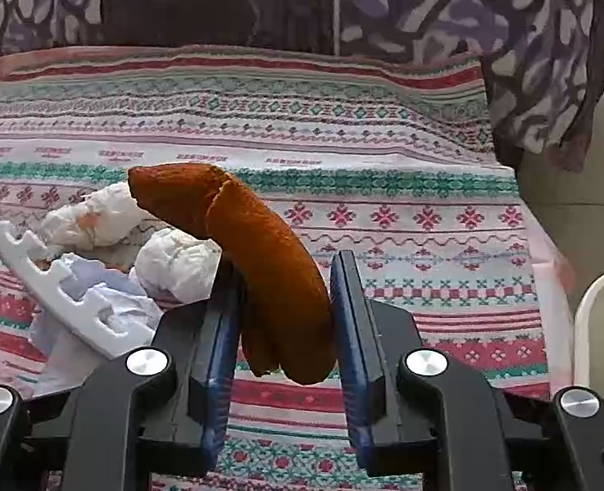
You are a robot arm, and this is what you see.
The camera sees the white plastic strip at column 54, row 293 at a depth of 0.236 m.
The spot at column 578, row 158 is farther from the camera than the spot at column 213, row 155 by 0.106 m.
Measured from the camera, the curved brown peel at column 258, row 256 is 0.103 m away.
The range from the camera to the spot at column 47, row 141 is 0.410 m.
